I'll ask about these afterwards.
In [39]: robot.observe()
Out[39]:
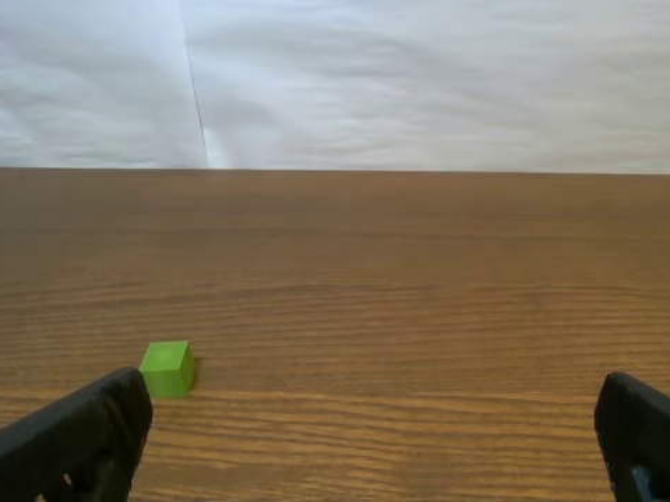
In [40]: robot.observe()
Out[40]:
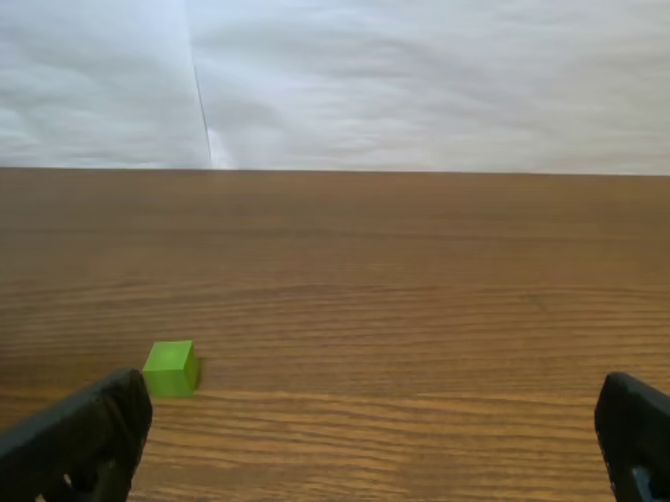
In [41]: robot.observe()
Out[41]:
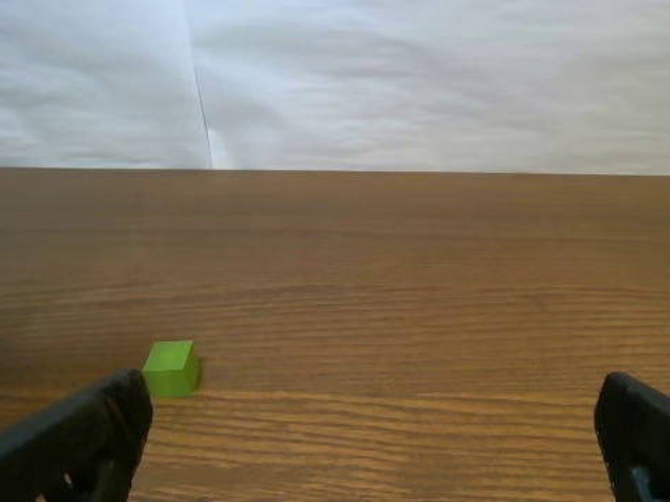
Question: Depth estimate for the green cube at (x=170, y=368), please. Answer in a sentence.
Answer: The camera is separated from the green cube at (x=170, y=368) by 30.3cm.

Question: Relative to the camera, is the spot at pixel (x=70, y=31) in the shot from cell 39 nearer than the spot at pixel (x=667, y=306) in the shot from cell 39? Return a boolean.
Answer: false

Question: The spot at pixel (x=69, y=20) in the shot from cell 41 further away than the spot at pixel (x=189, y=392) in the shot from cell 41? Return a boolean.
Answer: true

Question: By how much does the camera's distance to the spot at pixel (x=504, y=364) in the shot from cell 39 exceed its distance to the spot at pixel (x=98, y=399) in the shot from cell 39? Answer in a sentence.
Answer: Relative to the spot at pixel (x=98, y=399) in the shot from cell 39, the spot at pixel (x=504, y=364) in the shot from cell 39 is further back by 23.8cm.

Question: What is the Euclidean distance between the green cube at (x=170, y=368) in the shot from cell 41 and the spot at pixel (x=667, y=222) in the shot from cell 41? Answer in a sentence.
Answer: The vector from the green cube at (x=170, y=368) in the shot from cell 41 to the spot at pixel (x=667, y=222) in the shot from cell 41 has a length of 53.3cm.

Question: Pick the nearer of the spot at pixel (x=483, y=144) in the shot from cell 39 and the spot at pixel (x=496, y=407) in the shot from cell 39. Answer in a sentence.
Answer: Looking at the spot at pixel (x=483, y=144) in the shot from cell 39 and the spot at pixel (x=496, y=407) in the shot from cell 39, the camera sits closer to the spot at pixel (x=496, y=407) in the shot from cell 39.

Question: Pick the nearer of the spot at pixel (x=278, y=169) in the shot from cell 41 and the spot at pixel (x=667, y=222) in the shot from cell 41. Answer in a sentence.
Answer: Out of the spot at pixel (x=278, y=169) in the shot from cell 41 and the spot at pixel (x=667, y=222) in the shot from cell 41, closest to the camera is the spot at pixel (x=667, y=222) in the shot from cell 41.

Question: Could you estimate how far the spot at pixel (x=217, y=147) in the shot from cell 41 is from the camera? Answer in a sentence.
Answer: The estimated depth of the spot at pixel (x=217, y=147) in the shot from cell 41 from the camera is 63.6cm.

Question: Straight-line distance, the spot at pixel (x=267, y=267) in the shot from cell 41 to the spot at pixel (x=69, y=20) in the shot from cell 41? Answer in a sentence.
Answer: The vector from the spot at pixel (x=267, y=267) in the shot from cell 41 to the spot at pixel (x=69, y=20) in the shot from cell 41 has a length of 40.3cm.

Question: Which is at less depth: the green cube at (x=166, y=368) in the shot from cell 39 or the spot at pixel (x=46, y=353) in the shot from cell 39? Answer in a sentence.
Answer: Of the green cube at (x=166, y=368) in the shot from cell 39 and the spot at pixel (x=46, y=353) in the shot from cell 39, the one in front from the camera's view is the green cube at (x=166, y=368) in the shot from cell 39.

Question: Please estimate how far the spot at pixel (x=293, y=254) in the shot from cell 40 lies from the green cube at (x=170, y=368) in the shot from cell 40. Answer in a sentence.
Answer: In the real scene, the spot at pixel (x=293, y=254) in the shot from cell 40 and the green cube at (x=170, y=368) in the shot from cell 40 are separated by 18.7cm, point to point.

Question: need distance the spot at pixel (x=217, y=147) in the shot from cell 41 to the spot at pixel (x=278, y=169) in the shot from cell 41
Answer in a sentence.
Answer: Measured in 3D, the distance from the spot at pixel (x=217, y=147) in the shot from cell 41 to the spot at pixel (x=278, y=169) in the shot from cell 41 is 8.7cm.

